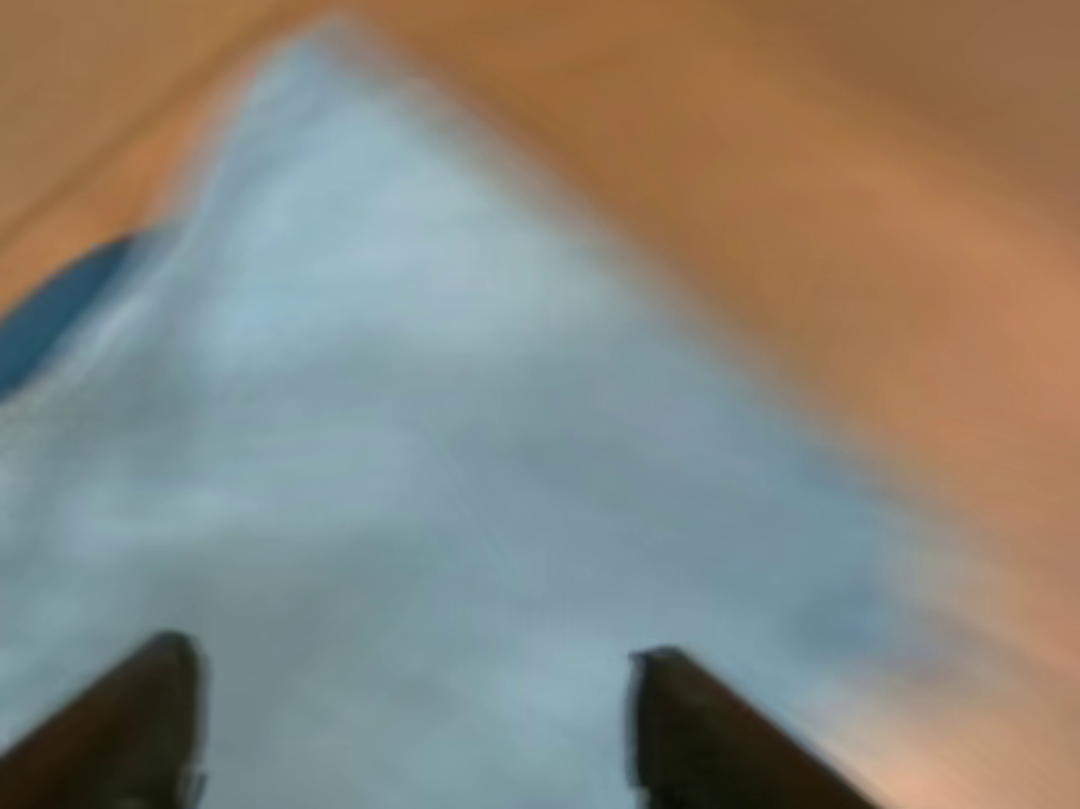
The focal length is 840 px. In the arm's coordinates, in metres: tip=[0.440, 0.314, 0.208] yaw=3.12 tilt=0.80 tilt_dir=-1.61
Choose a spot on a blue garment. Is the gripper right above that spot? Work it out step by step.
Blue garment: at (19, 352)
Spot straight below the gripper: (407, 680)
Gap right in the picture ≈ -0.154 m
Gap up in the picture ≈ 0.119 m
Picture right, in the arm's axes = (cos(yaw), sin(yaw)) = (cos(3.12), sin(3.12)) = (-1.000, 0.022)
Picture up, in the arm's axes = (-sin(yaw), cos(yaw)) = (-0.022, -1.000)
Move = gap right · picture right + gap up · picture up = -0.154 · (-1.000, 0.022) + 0.119 · (-0.022, -1.000) = (0.151, -0.122) m
Target = tip + move = (0.440, 0.314) + (0.151, -0.122) = (0.591, 0.192) m
Distance to move = √(0.151² + (-0.122)²) = 0.194 m
Lined up (within 0.02 m)? 0.194 ≥ 0.02, so no
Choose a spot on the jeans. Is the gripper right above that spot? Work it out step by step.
Jeans: at (422, 430)
Spot straight below the gripper: (407, 680)
Gap right in the picture ≈ 0.004 m
Gap up in the picture ≈ 0.089 m
Picture right, in the arm's axes = (cos(yaw), sin(yaw)) = (cos(3.12), sin(3.12)) = (-1.000, 0.022)
Picture up, in the arm's axes = (-sin(yaw), cos(yaw)) = (-0.022, -1.000)
Move = gap right · picture right + gap up · picture up = 0.004 · (-1.000, 0.022) + 0.089 · (-0.022, -1.000) = (-0.006, -0.089) m
Target = tip + move = (0.440, 0.314) + (-0.006, -0.089) = (0.434, 0.225) m
Distance to move = √((-0.006)² + (-0.089)²) = 0.089 m
Lined up (within 0.02 m)? 0.089 ≥ 0.02, so no
